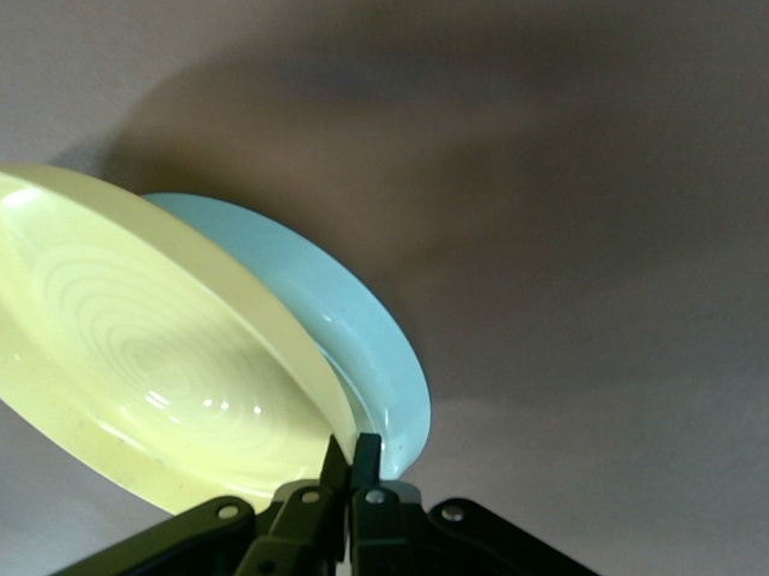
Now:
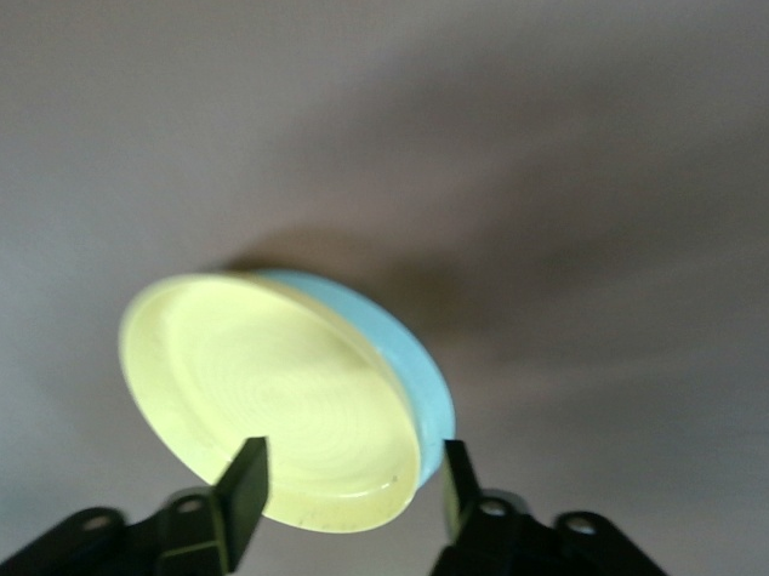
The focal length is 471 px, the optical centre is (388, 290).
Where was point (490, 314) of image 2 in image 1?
[503, 272]
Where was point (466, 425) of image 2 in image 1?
[451, 421]
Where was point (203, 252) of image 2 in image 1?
[74, 156]
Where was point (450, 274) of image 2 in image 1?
[446, 205]
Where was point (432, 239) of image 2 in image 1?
[421, 144]
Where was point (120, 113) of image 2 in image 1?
out of view
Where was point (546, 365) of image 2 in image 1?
[578, 352]
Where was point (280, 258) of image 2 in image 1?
[186, 170]
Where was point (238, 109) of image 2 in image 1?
out of view
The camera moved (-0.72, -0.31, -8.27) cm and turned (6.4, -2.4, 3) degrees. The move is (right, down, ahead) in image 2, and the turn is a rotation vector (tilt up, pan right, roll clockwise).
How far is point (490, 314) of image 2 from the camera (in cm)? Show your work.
Match in image 1: (503, 272)
Lens distortion: small
Without the rotation = (503, 272) rotated by (-6.4, 2.4, -3) degrees = (525, 318)
Shift in x = 525 − 490 = 35 px
Pixels from centre = 525 − 388 = 137 px
Depth = (focal length × move right − pixels from centre × move ahead) ÷ shift = (471 × (-0.72) − 137 × (-8.27)) ÷ 35 = (-339.12 − (-1132.99)) ÷ 35 = 793.87 ÷ 35 = 22.7 cm
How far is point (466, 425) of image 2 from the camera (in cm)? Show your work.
Match in image 1: (451, 421)
Lens distortion: small
Without the rotation = (451, 421) rotated by (-6.4, 2.4, -3) degrees = (483, 477)
Shift in y = 477 − 425 = 52 px
Pixels from centre = 477 − 290 = 187 px
Depth = (focal length × move down − pixels from centre × move ahead) ÷ shift = (471 × (-0.31) − 187 × (-8.27)) ÷ 52 = (-146.01 − (-1546.49)) ÷ 52 = 1400.48 ÷ 52 = 26.9 cm
